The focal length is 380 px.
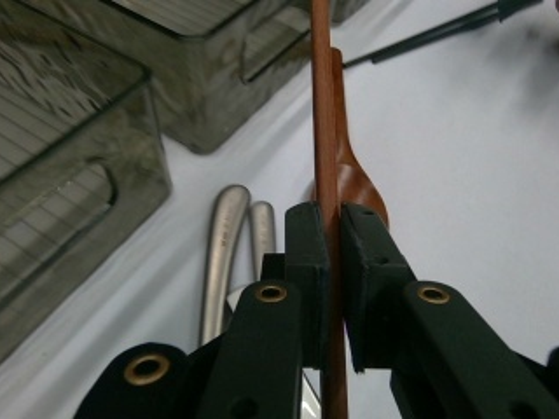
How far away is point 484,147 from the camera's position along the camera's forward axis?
25.4cm

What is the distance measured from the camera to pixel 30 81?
21.6 cm

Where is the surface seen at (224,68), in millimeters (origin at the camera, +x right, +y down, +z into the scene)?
(-27, -70, 189)

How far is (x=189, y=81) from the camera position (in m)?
0.181

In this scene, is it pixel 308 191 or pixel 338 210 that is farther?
pixel 308 191

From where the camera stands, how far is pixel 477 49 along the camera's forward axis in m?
0.321

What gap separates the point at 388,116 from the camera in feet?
0.859

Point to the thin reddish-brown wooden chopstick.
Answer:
(325,105)

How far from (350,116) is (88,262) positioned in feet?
0.596

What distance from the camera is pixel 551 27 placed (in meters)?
0.353

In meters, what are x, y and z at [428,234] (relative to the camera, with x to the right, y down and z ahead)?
(0.085, 0.014, 0.211)

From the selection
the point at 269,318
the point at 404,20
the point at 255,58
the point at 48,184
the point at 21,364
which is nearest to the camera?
the point at 269,318

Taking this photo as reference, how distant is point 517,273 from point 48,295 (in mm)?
232

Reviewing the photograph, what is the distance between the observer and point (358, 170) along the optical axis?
21.6cm

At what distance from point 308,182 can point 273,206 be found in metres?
0.028

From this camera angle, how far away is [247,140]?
236 millimetres

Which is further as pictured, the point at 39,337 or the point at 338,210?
the point at 39,337
